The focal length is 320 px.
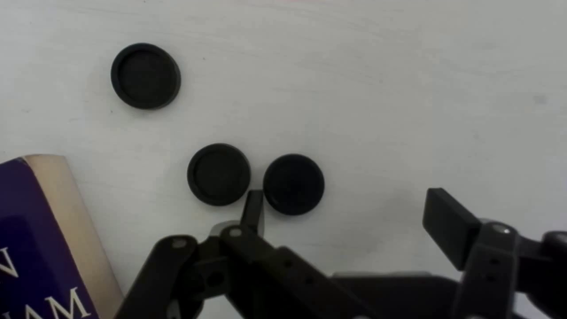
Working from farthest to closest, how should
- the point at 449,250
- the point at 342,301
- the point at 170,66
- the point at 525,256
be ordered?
1. the point at 170,66
2. the point at 449,250
3. the point at 525,256
4. the point at 342,301

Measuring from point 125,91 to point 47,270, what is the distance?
87 mm

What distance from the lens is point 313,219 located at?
173mm

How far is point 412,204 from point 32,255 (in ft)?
0.594

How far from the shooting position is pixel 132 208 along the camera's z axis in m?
0.169

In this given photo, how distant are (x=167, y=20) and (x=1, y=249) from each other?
4.98 inches

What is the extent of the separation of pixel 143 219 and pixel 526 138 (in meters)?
0.207

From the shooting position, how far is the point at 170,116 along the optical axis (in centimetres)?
16.6

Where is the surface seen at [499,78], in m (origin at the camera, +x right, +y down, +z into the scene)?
(0.112, -0.044, 0.170)

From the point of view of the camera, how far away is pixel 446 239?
141mm

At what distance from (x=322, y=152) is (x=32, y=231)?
0.445 ft

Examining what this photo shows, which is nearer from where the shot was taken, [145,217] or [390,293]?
[390,293]

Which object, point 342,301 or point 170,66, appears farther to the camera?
point 170,66

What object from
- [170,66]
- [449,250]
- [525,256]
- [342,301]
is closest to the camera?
[342,301]

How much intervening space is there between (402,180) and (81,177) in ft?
0.548

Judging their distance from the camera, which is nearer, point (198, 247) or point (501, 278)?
point (501, 278)

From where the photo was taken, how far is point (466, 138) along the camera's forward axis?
0.564 ft

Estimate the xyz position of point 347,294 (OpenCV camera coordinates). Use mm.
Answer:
(15, 32, 78)

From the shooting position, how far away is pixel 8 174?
0.136m

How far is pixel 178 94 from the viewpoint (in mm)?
165

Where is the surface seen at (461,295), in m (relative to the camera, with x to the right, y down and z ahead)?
(0.042, 0.032, 0.077)

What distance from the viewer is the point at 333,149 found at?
17.0 centimetres

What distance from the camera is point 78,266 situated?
0.468 feet
